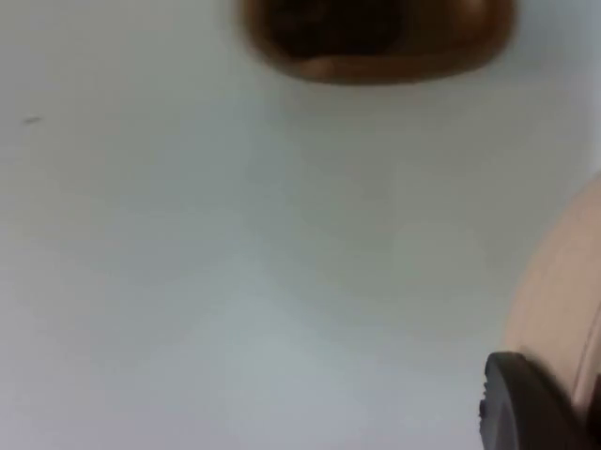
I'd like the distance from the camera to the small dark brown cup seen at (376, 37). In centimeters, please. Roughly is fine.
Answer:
20
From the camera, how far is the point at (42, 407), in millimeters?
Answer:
203
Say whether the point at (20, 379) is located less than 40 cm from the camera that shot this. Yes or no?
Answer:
Yes
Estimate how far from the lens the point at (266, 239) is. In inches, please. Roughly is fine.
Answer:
8
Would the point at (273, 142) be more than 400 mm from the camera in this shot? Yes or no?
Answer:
No
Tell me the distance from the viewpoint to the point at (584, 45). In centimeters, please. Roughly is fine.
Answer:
23
